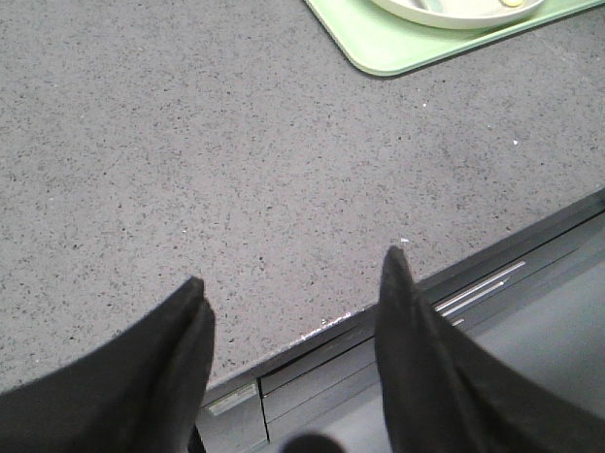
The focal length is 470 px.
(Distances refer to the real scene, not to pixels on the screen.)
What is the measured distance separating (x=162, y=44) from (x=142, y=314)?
0.843ft

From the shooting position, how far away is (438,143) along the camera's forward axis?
1.278 feet

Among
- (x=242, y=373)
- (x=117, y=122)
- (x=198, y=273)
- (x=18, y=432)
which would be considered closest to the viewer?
(x=18, y=432)

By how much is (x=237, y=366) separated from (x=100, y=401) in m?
0.238

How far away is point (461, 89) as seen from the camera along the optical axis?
1.373 ft

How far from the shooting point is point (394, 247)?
0.126 meters

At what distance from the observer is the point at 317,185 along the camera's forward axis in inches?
14.38

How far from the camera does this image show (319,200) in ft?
1.179

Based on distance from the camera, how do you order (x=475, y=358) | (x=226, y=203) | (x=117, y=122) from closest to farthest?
1. (x=475, y=358)
2. (x=226, y=203)
3. (x=117, y=122)

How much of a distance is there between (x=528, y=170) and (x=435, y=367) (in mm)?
338

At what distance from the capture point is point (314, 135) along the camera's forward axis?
0.389 meters

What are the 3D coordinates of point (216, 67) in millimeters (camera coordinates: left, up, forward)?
(77, 143, 422)

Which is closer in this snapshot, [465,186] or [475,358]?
[475,358]

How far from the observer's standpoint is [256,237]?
343mm

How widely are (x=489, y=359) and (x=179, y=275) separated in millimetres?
270

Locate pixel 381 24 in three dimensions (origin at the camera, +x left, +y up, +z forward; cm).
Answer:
(-7.6, 19.4, 45.1)

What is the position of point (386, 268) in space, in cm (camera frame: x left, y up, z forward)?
(-2.5, -1.2, 14.0)

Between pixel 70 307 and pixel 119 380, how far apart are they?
27.0cm

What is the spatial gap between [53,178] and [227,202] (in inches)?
5.19

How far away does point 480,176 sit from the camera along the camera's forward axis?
0.375 metres

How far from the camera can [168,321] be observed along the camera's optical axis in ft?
0.307

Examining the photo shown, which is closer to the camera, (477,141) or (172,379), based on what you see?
(172,379)
